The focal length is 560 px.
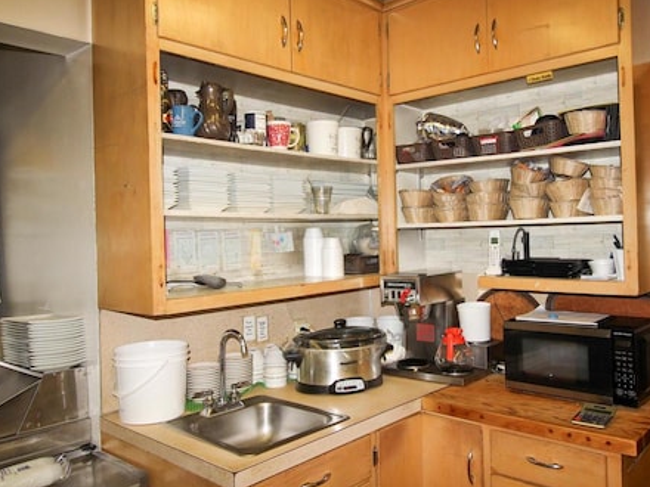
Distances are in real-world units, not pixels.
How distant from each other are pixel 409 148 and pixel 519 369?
112 centimetres

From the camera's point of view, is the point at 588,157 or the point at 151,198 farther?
the point at 588,157

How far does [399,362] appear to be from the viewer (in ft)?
8.45

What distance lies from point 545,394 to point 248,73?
1.67 m

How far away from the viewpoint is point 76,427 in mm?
2106

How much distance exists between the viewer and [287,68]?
2.24 m

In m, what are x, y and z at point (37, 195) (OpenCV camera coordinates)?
(-1.20, -0.20, 2.45)

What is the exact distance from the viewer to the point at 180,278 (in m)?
2.26

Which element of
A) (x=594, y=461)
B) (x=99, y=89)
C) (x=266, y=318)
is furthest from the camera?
(x=266, y=318)

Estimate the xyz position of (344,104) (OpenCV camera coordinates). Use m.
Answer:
(0.10, -0.68, 2.68)

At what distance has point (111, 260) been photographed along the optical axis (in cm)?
205

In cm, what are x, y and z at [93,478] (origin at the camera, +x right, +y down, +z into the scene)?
(-77, 79, 194)

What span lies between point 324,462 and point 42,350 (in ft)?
3.49

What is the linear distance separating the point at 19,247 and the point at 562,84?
250 centimetres

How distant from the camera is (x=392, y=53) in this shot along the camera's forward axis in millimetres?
2630

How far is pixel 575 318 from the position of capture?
82.7 inches

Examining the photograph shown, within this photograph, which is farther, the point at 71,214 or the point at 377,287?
the point at 377,287

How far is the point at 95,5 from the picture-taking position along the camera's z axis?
208 cm

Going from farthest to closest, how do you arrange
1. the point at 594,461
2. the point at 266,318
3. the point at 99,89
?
the point at 266,318 → the point at 99,89 → the point at 594,461

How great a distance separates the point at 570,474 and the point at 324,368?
961 mm

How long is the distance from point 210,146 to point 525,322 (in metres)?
1.41

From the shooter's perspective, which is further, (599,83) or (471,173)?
(471,173)

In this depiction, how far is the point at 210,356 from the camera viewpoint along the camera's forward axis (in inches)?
93.9
